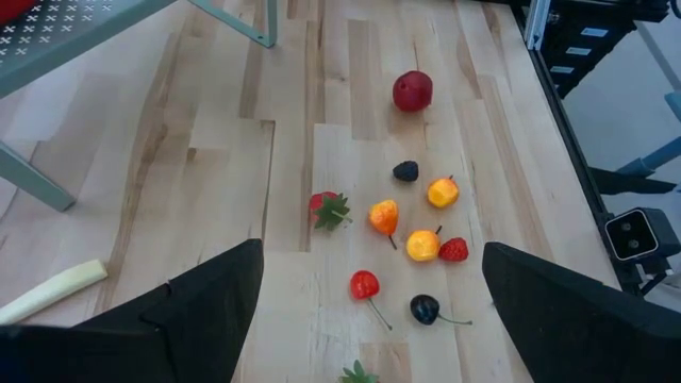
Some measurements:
If the gripper moved sideways into the red apple near column 412, row 88, which side of the gripper, right or left, would trail behind the contact, as the camera sees it?
(1) left
(2) right
Answer:
1
Turn the image a quarter turn counterclockwise. Which of the strawberry near column 452, row 253 or the dark berry near column 405, row 171 would then be further right?
(1) the dark berry
(2) the strawberry
Answer:
2
If you slide a card upward over the picture from the bottom, which of the dark berry near column 405, row 171 or the red apple near column 412, row 88 disappears sooner?
(1) the red apple
(2) the dark berry
Answer:
2
